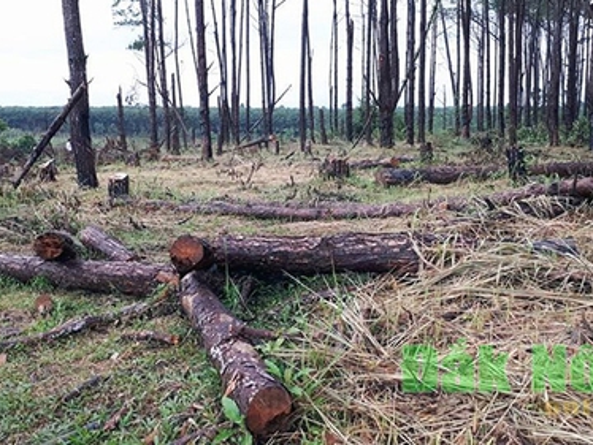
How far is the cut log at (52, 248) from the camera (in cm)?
380.9
